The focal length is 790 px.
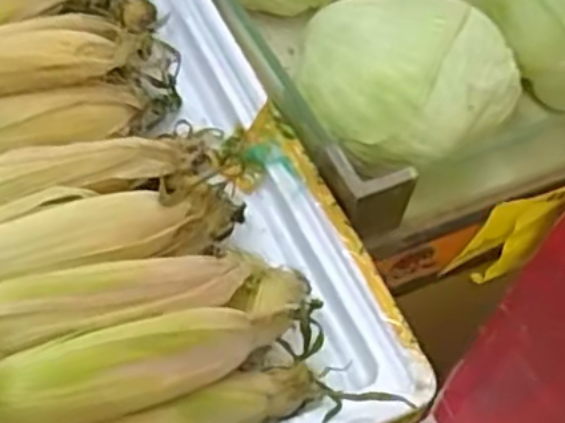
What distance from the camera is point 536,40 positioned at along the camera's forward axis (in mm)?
774

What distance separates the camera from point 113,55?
657 mm

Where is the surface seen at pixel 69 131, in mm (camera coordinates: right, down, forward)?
(-172, -66, 631)

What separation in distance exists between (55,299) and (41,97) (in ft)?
0.598

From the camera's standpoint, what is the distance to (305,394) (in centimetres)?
58.4

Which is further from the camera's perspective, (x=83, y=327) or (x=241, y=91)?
(x=241, y=91)

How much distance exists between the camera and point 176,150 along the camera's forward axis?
2.168 feet

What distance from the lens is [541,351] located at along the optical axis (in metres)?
0.384

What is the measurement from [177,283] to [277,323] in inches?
3.13

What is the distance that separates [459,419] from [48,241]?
0.306 meters

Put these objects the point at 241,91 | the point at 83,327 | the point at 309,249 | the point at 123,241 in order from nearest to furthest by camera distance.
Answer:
1. the point at 83,327
2. the point at 123,241
3. the point at 309,249
4. the point at 241,91

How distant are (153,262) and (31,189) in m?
0.118

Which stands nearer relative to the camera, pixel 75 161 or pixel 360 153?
pixel 75 161

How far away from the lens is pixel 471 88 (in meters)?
0.705

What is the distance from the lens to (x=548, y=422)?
1.315ft

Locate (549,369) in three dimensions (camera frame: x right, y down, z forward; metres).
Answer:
(0.122, 0.074, 0.385)

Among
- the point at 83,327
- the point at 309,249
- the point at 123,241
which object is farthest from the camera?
the point at 309,249

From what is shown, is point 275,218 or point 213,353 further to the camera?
point 275,218

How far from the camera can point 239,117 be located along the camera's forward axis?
736 millimetres

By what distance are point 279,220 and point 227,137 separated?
0.325 feet

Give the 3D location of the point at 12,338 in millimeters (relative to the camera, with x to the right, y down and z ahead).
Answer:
(-185, 87, 519)

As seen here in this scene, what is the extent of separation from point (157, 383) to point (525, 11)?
1.620 feet

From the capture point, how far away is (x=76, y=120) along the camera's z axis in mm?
635
